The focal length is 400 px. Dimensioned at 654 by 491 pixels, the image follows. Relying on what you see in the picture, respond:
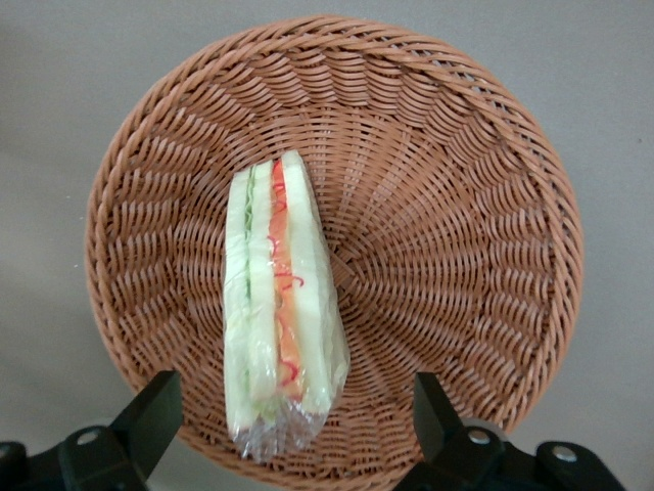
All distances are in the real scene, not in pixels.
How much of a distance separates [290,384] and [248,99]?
165 mm

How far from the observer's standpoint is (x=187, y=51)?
262mm

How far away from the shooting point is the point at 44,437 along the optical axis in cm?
34.8

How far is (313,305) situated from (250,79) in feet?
0.437

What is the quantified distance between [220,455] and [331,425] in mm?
81

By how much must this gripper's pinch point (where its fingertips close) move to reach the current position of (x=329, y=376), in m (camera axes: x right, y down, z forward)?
(0.012, 0.005, 0.016)

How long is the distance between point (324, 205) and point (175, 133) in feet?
0.329

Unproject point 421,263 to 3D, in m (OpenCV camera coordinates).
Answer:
(0.061, 0.008, 0.265)

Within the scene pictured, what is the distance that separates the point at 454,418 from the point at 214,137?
0.704 feet

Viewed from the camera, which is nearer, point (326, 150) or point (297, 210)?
point (297, 210)

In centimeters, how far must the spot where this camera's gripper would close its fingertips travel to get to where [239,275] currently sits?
6.6

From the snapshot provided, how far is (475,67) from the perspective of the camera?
0.648 ft

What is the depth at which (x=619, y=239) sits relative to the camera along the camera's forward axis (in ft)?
0.880

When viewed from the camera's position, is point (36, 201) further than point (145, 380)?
Yes

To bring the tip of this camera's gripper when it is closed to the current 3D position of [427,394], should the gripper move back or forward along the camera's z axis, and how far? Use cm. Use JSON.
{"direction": "back", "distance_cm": 3.6}

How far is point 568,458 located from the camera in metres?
0.093

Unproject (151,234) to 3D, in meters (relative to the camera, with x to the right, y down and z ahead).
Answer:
(-0.120, -0.011, 0.265)

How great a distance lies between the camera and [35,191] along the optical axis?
294 mm

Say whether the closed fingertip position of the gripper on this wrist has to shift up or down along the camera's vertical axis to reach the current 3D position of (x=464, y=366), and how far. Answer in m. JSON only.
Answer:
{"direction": "down", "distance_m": 0.028}

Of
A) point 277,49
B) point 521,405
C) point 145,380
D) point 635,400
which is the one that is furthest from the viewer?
point 635,400

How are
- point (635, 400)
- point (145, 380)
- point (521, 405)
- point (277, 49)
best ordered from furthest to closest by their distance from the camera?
1. point (635, 400)
2. point (145, 380)
3. point (521, 405)
4. point (277, 49)

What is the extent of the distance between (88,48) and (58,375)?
0.259 metres

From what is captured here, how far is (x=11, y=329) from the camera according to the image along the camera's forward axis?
1.064 ft

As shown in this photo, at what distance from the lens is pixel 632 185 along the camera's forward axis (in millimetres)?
259

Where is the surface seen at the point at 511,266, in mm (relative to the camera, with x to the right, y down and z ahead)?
(114, 10, 248)

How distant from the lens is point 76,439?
102 mm

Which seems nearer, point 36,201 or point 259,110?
point 259,110
